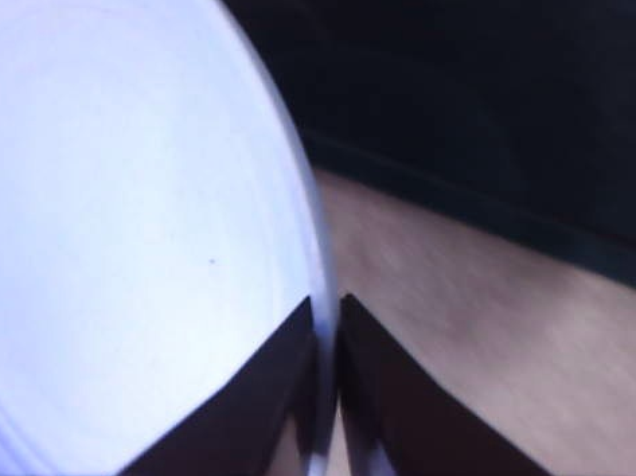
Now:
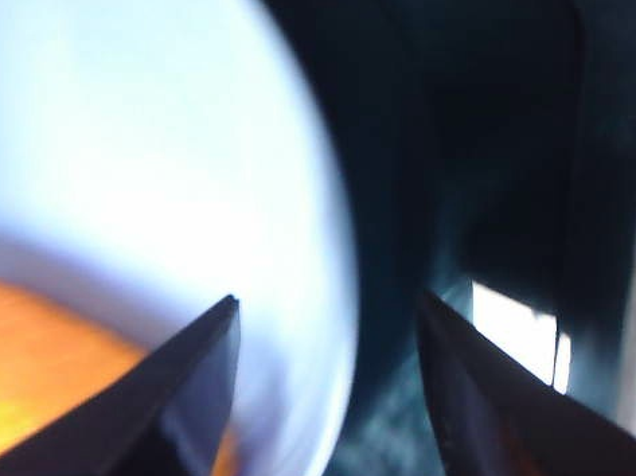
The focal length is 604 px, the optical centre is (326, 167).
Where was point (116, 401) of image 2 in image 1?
on the gripper
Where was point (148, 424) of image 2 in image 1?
on the gripper
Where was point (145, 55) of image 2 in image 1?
out of view
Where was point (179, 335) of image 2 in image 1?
on the gripper
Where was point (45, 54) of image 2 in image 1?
out of view
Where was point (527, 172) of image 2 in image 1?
out of view
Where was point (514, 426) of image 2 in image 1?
on the gripper
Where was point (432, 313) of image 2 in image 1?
on the gripper
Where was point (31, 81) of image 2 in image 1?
out of view
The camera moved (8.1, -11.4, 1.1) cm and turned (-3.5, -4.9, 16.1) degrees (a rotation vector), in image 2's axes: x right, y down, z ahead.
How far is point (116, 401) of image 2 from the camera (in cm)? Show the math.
Same point in image 1: it moves with the camera, so can't triangulate
Estimated depth: about 8.0 cm
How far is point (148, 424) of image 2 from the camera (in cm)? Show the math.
Same point in image 1: it moves with the camera, so can't triangulate
Estimated depth: about 7.5 cm
